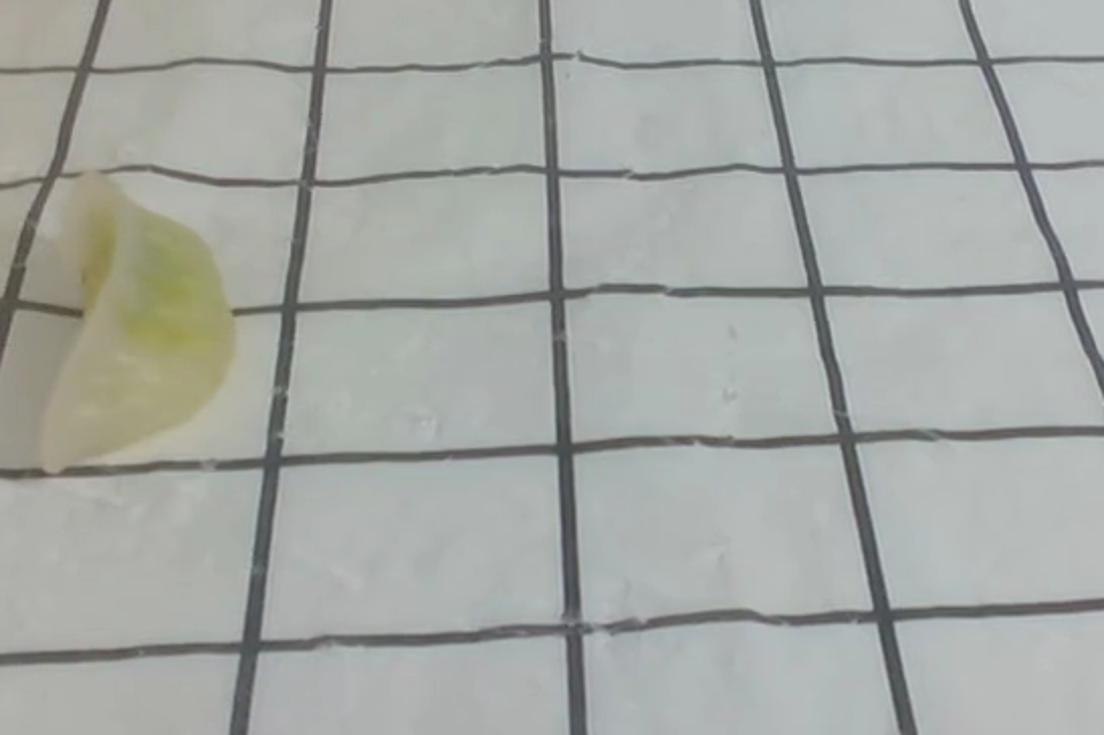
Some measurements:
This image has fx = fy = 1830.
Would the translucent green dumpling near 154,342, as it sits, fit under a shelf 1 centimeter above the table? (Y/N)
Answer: N
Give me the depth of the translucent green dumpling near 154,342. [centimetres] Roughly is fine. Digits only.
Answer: 30
